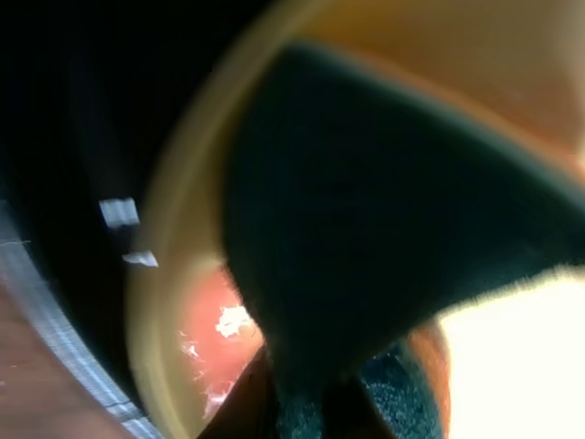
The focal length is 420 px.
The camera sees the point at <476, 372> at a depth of 127 mm.
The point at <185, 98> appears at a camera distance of 89 mm.
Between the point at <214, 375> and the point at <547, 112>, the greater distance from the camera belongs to the point at <214, 375>.
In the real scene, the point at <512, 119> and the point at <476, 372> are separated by 77 mm, point to point.
